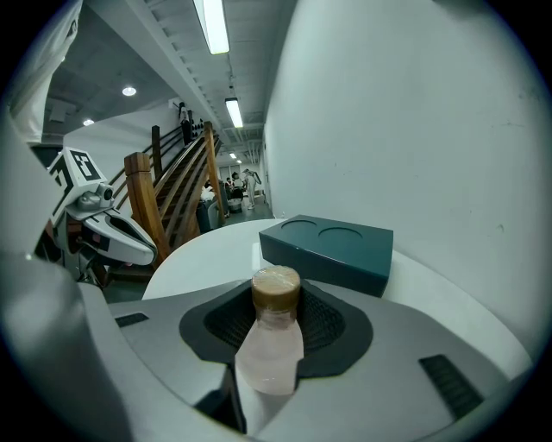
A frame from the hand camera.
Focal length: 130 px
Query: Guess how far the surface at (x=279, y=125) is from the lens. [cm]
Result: 135.8
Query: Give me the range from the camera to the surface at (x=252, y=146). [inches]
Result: 167.1
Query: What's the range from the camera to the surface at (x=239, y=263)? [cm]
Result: 30.5
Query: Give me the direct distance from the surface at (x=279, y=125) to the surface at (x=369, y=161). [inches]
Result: 56.3
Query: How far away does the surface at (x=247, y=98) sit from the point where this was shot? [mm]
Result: 2137
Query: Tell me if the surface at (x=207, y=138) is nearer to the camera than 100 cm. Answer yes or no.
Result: no
